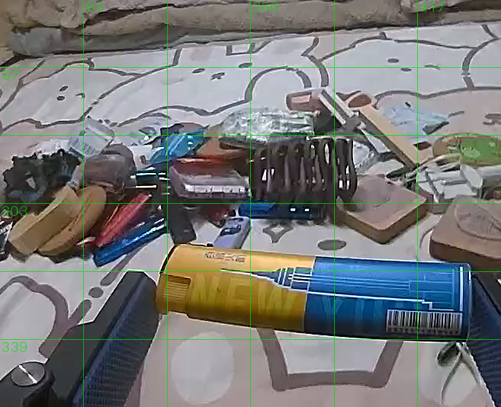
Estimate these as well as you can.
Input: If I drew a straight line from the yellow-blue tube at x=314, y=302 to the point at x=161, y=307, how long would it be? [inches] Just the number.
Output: 1.5
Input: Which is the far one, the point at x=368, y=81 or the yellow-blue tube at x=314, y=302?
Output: point at x=368, y=81
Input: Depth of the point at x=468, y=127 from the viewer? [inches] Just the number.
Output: 20.3
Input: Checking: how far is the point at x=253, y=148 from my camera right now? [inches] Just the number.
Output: 19.5
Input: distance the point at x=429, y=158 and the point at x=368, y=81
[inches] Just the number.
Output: 9.2
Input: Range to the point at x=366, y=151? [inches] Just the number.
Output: 19.8
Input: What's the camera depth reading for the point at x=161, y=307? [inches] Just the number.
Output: 4.5
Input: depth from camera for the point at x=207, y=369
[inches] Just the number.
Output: 12.2
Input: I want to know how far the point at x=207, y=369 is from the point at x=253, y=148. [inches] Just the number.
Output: 10.0
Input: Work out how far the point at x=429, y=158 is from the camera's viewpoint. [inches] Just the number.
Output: 18.4
